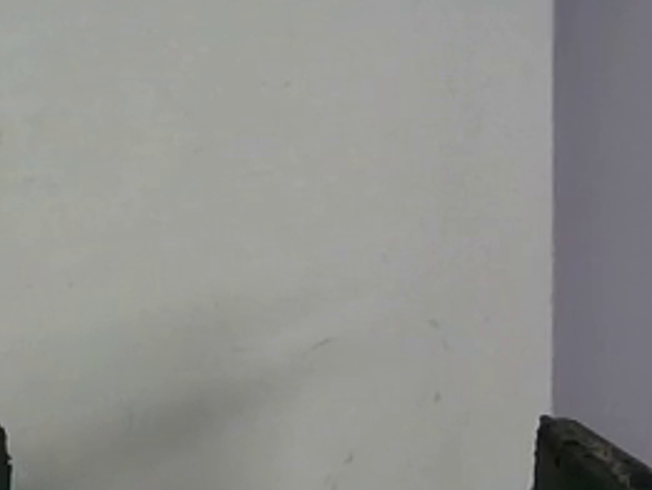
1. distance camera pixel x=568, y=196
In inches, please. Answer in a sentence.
The camera is separated from pixel x=568, y=196 by 28.1 inches.
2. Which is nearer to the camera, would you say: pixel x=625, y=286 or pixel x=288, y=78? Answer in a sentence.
Of the two, pixel x=625, y=286 and pixel x=288, y=78, the one nearest the camera is pixel x=288, y=78.
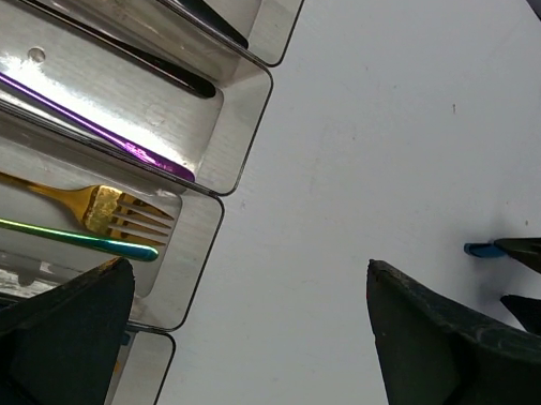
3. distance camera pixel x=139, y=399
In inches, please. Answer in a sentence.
The camera is separated from pixel x=139, y=399 by 10.3 inches.
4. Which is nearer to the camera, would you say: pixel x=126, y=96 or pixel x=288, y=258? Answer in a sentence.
Of the two, pixel x=126, y=96 and pixel x=288, y=258, the one nearest the camera is pixel x=126, y=96.
